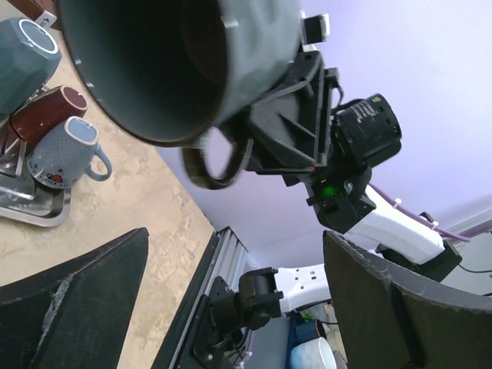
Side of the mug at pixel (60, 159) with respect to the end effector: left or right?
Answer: left
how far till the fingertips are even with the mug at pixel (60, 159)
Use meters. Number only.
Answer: 0.203
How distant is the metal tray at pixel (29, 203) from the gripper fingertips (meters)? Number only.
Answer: 0.356
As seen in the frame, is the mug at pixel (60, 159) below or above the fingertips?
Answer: above
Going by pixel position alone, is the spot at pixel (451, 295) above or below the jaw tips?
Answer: below
